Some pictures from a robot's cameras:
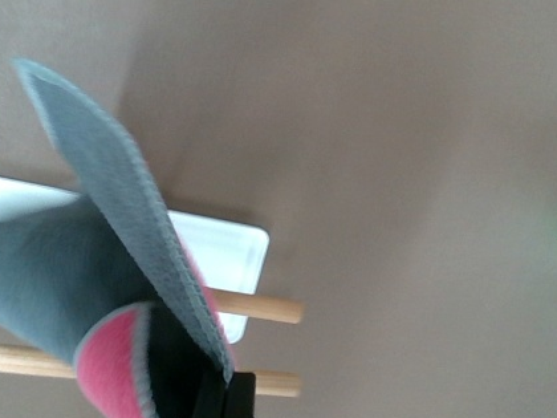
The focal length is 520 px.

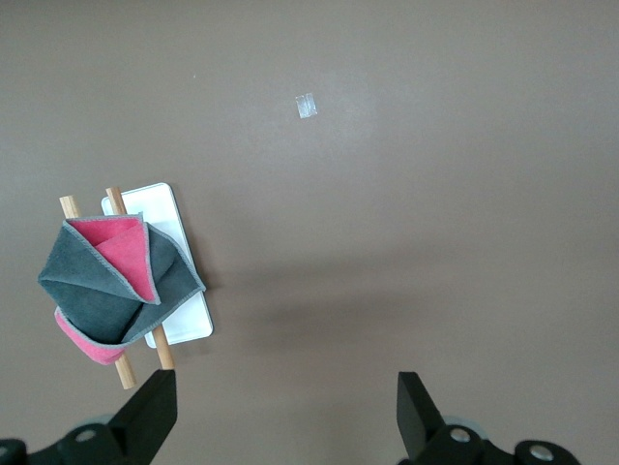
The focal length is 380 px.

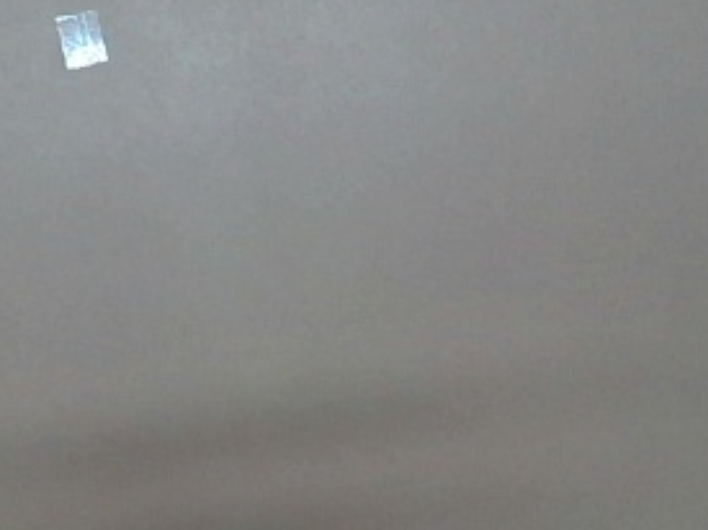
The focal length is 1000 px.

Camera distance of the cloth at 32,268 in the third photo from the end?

23.7 cm

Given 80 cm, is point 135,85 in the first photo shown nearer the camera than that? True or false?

True

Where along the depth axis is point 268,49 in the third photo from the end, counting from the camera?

40.4 cm

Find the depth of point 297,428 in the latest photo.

60.9 cm

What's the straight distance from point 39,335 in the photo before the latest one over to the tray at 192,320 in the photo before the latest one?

25.8 cm

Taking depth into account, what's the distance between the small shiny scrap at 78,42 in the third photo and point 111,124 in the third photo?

5.1 cm

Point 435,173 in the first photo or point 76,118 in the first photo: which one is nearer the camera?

Point 76,118 in the first photo

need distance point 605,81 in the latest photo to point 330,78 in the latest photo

16.5 cm

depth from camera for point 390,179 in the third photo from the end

46.8 cm

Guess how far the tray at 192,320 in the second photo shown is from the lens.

57.5 cm

